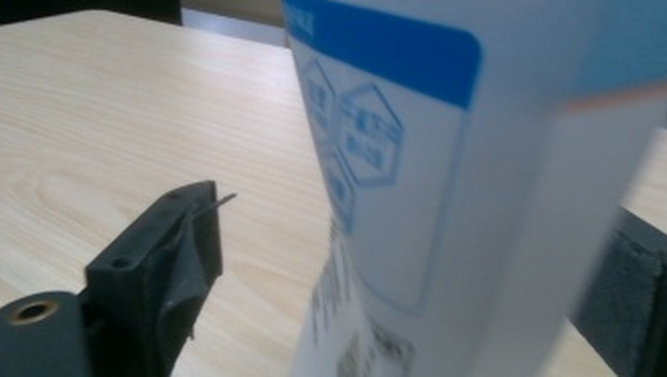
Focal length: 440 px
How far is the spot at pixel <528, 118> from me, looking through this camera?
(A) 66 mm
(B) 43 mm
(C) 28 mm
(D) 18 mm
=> B
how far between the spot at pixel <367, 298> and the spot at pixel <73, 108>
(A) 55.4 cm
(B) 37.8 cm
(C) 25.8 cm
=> B
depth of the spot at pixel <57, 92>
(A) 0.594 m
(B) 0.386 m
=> B
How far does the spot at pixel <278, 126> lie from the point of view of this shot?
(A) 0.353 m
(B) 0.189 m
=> A
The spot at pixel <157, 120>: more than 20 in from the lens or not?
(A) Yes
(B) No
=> B
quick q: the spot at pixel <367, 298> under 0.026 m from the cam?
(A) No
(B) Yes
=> A
